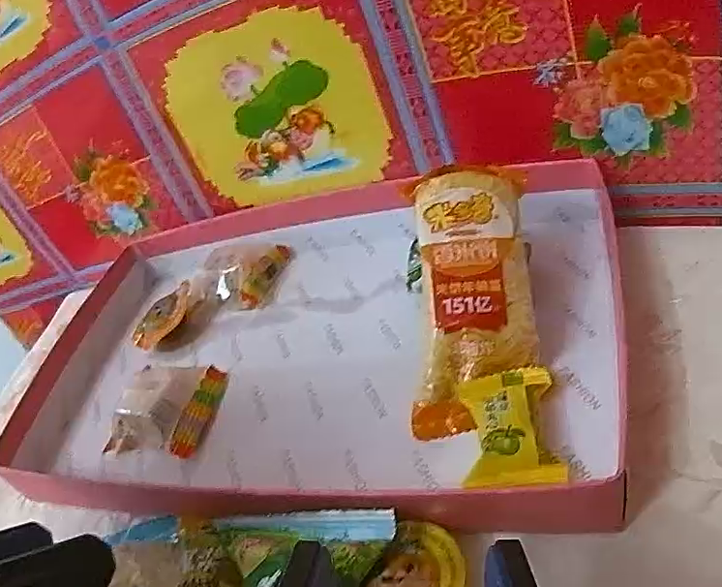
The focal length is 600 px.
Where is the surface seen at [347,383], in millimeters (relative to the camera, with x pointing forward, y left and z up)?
(242, 5, -36)

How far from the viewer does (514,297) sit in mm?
203

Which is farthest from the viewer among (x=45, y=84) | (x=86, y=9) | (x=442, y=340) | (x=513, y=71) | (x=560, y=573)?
(x=45, y=84)

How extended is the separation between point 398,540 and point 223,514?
0.066 meters

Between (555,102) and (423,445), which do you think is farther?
(555,102)

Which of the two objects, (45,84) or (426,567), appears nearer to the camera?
(426,567)

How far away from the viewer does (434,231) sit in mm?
217

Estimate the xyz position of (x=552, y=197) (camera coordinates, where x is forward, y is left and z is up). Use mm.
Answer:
(272, -89, 48)

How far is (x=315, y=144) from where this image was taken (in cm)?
29.6

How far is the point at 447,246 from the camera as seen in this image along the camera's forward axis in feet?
0.700

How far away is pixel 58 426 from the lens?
11.35 inches

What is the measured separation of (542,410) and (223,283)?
179 mm

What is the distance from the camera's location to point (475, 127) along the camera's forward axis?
26.6cm

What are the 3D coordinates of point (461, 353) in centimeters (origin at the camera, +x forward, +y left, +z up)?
(20.1, -3.4, -2.0)

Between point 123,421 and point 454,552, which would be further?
point 123,421

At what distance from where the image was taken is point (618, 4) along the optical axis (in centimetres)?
20.5

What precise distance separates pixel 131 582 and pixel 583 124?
26.1 centimetres

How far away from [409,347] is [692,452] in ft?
0.395

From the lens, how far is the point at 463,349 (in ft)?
0.659

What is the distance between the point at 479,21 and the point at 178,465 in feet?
0.745

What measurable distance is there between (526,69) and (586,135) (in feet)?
0.133

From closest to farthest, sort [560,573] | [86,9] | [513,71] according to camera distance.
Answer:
[560,573]
[513,71]
[86,9]

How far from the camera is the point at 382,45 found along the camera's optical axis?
0.822 ft
